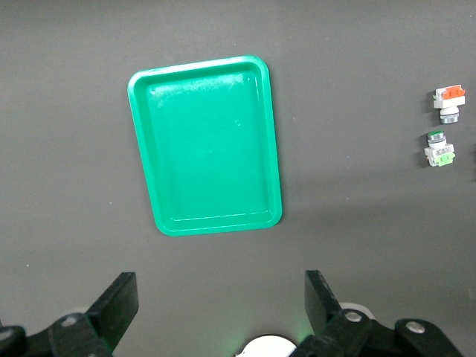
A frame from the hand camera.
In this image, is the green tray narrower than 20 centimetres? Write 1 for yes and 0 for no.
0
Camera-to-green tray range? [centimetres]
About 56.5 centimetres
